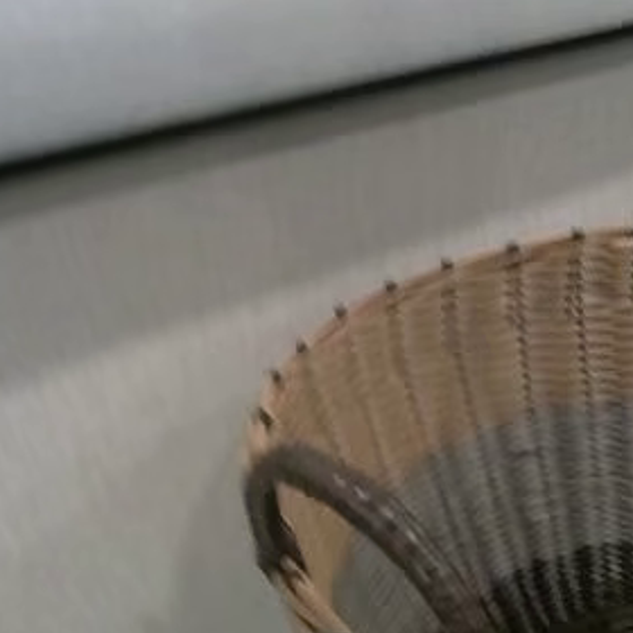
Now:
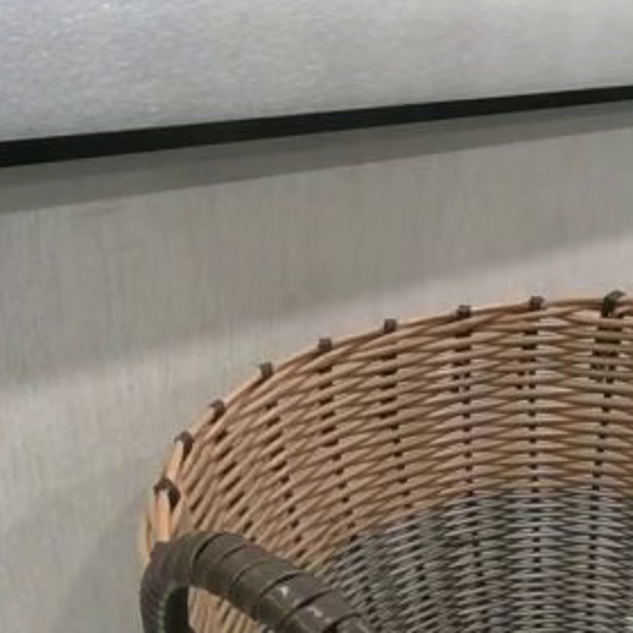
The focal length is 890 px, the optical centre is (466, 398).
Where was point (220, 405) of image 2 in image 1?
[302, 345]
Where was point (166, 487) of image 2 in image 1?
[261, 416]
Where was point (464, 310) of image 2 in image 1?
[512, 246]
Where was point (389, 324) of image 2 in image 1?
[446, 263]
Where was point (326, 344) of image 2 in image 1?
[391, 286]
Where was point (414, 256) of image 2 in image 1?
[472, 197]
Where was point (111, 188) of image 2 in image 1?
[198, 164]
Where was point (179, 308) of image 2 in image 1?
[264, 263]
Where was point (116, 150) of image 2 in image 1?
[199, 132]
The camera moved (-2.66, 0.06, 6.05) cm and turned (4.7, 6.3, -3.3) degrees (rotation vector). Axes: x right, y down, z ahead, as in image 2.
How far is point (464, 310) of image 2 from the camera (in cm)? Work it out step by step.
In image 1: (512, 246)
Lens distortion: small
With the camera's turn undone = (512, 246) rotated by (-4.7, -6.3, 3.3) degrees = (421, 320)
Shift in x = 421 - 464 = -43 px
Pixels from centre = 421 - 466 = -45 px
Depth = (focal length · move right - pixels from centre · move ahead) / shift = (890 · (-2.66) - (-45) · 6.05) / (-43) = (-2367.4 - (-272.25)) / (-43) = -2095.15 / (-43) = 48.7 cm
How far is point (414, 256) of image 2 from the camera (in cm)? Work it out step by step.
In image 1: (472, 197)
Lens distortion: small
With the camera's turn undone = (472, 197) rotated by (-4.7, -6.3, 3.3) degrees = (384, 270)
Shift in x = 384 - 414 = -30 px
Pixels from centre = 384 - 466 = -82 px
Depth = (focal length · move right - pixels from centre · move ahead) / shift = (890 · (-2.66) - (-82) · 6.05) / (-30) = (-2367.4 - (-496.1)) / (-30) = -1871.3 / (-30) = 62.4 cm
